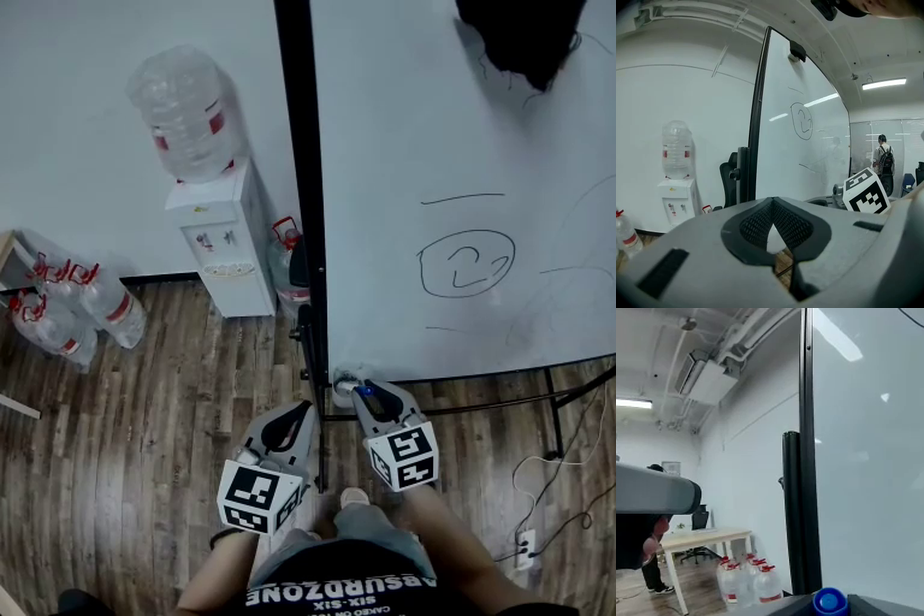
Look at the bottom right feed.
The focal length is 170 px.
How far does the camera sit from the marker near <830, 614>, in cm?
Approximately 6.6 centimeters.

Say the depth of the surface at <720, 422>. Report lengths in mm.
Approximately 3450 millimeters.

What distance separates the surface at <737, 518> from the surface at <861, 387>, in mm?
Approximately 2699 millimeters.

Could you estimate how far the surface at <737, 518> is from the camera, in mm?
Approximately 2602 millimeters.

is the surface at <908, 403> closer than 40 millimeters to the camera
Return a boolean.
False

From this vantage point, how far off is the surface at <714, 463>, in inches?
Approximately 141.5 inches.

